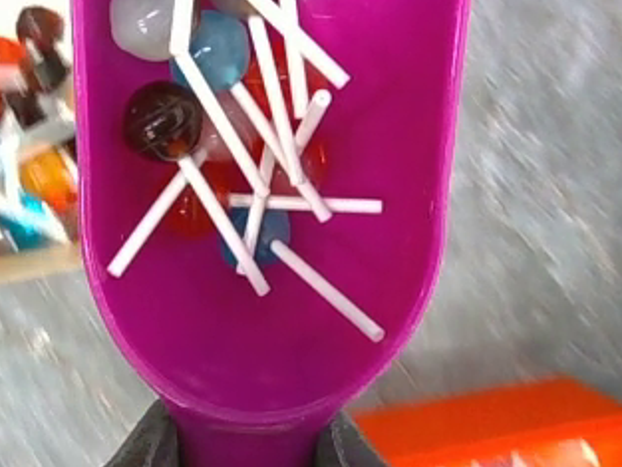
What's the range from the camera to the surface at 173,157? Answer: 122mm.
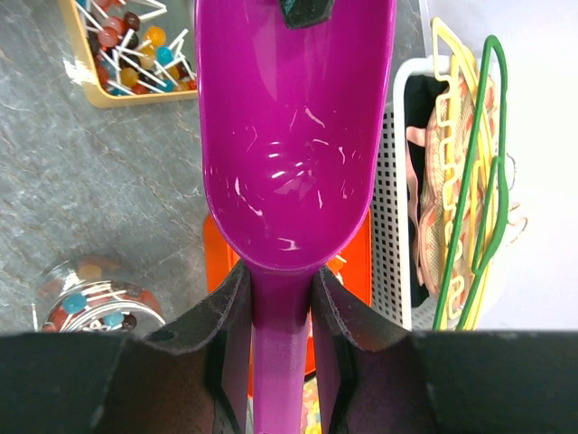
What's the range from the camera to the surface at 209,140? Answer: 117mm.
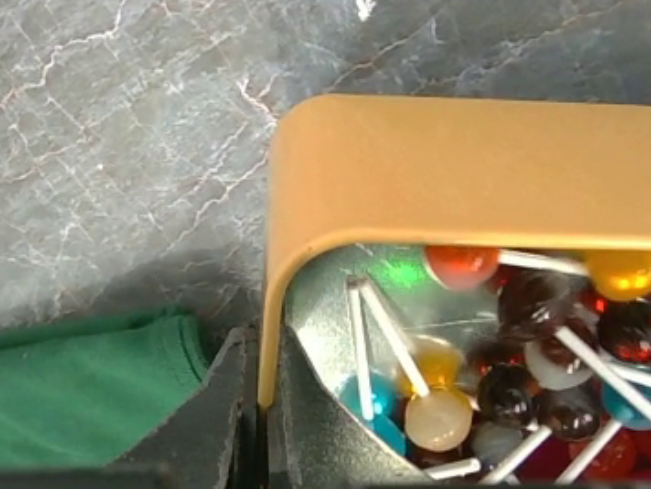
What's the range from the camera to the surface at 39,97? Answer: 195mm.
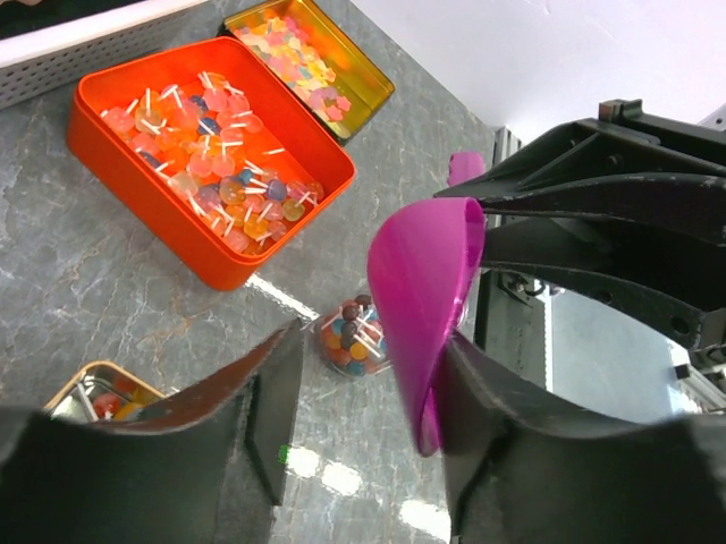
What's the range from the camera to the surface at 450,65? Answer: 786mm.
